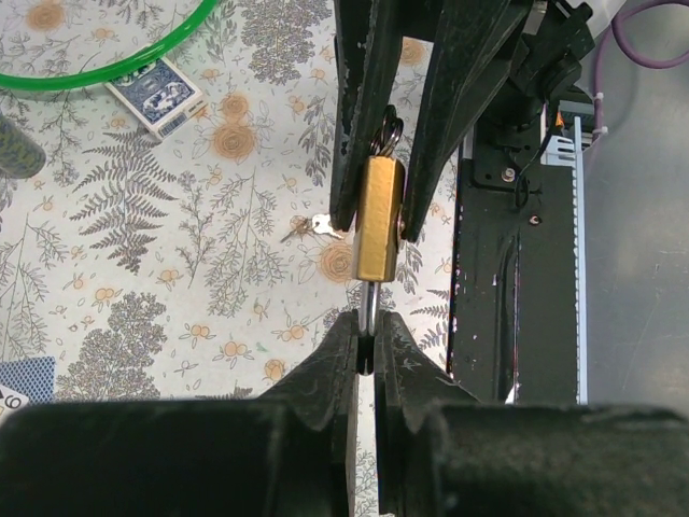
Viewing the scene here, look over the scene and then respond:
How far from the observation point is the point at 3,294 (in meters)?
0.45

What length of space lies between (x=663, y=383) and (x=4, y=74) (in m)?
0.72

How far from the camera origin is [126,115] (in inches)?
19.67

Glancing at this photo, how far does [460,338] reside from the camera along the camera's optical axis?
0.42 meters

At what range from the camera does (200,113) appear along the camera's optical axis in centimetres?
50.0

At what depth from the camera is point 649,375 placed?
412 millimetres

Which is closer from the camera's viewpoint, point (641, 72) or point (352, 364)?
point (352, 364)

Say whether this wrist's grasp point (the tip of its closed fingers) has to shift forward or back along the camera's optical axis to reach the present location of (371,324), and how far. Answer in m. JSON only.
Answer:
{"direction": "back", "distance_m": 0.026}

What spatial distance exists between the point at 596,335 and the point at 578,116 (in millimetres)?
242

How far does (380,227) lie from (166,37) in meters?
0.49

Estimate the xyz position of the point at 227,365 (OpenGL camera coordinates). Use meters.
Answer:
(-0.104, -0.096, -0.423)

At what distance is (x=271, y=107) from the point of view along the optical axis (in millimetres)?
502

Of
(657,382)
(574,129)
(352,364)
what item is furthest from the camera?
(574,129)

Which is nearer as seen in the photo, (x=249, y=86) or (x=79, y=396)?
(x=79, y=396)

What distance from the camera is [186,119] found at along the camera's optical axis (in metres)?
0.50

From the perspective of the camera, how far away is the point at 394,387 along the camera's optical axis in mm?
84

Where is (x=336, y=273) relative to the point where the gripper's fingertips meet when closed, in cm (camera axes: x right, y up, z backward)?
(-1.6, 0.6, -29.8)

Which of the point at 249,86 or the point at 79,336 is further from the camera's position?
the point at 249,86

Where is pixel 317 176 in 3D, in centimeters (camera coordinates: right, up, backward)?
(-2.7, 8.4, -47.7)

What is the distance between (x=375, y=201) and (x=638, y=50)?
58.3 cm

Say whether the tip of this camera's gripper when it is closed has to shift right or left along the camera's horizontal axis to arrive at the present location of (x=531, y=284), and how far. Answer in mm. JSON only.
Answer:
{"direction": "right", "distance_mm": 173}

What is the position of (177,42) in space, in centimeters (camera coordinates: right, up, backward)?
(-17.6, 22.9, -50.5)

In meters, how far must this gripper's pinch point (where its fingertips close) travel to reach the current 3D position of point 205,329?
0.32

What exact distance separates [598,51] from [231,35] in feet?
1.39

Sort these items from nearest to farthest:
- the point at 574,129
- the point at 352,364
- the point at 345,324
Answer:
1. the point at 352,364
2. the point at 345,324
3. the point at 574,129

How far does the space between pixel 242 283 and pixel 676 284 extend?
429 mm

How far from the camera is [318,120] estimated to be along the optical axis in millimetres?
497
